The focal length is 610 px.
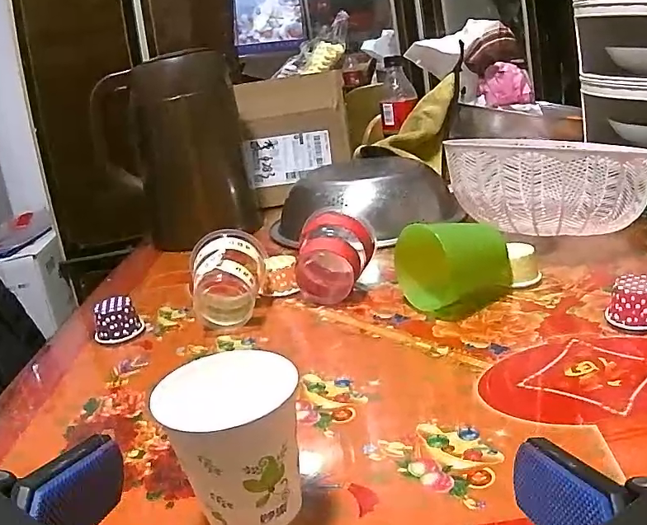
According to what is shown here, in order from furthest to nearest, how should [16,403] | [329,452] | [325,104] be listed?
[325,104] > [16,403] > [329,452]

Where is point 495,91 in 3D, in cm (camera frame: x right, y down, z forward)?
(25.3, -25.5, 86.1)

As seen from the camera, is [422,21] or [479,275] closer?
[479,275]

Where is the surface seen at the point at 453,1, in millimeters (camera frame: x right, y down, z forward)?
(299, -608, 1314)

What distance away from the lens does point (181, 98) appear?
2.462ft

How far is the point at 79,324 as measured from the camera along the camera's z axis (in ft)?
1.971

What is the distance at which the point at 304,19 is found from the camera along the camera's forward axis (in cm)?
125.1

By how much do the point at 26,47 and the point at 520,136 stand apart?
1.133 meters

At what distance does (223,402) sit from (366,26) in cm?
121.9

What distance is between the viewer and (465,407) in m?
0.380

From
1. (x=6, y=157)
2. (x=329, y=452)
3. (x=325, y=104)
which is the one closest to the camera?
(x=329, y=452)

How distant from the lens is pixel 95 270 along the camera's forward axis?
1.482 meters

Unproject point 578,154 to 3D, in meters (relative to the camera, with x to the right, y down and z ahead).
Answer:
(0.233, -0.101, 0.524)

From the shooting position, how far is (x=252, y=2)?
1232 mm

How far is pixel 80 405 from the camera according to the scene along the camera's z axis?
0.448 metres

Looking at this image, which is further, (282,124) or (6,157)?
(6,157)

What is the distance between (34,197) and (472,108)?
1.559 metres

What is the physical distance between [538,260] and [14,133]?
71.42 inches

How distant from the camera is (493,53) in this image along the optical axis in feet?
2.774

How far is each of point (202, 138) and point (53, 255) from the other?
863mm

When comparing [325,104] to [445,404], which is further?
[325,104]

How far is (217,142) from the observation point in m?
0.785

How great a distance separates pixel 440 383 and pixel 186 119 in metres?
0.507
